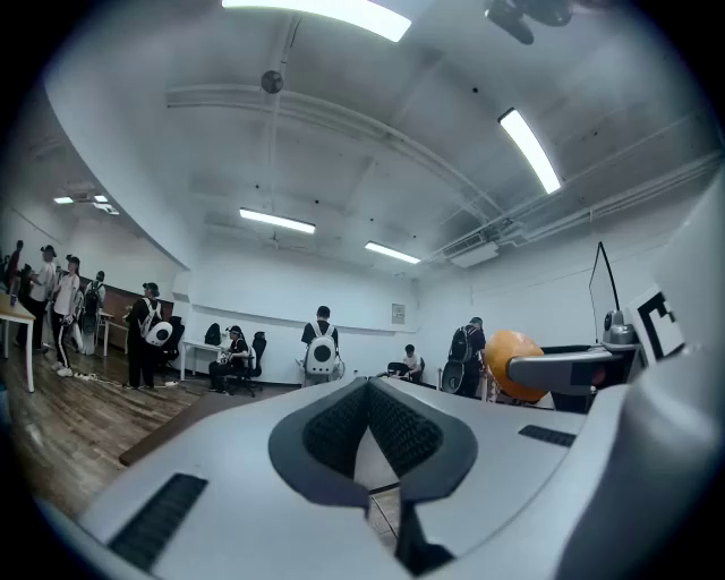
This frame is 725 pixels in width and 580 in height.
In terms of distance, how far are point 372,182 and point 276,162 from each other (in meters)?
1.634

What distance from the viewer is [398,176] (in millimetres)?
2466

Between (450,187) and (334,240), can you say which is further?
(334,240)

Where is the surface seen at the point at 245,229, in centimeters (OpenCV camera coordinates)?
(-296.1, -152.4, 356.3)

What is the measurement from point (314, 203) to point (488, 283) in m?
4.190

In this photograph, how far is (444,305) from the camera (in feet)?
14.853

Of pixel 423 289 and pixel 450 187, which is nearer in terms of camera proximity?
pixel 450 187

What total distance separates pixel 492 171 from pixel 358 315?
4.332 meters

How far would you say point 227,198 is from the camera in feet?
8.955

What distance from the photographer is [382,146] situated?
198.5 centimetres

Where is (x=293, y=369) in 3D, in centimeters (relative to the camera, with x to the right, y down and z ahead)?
(-174.9, 190.2, 376.6)

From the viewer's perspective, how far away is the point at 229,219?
3.277 m

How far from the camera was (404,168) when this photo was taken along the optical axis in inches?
90.77

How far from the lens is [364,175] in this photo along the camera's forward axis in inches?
97.37

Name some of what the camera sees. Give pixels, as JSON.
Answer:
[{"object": "food", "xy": [512, 344]}]

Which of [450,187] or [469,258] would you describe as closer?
[450,187]

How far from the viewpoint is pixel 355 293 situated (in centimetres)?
476.7

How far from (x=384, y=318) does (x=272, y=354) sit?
313.8 centimetres
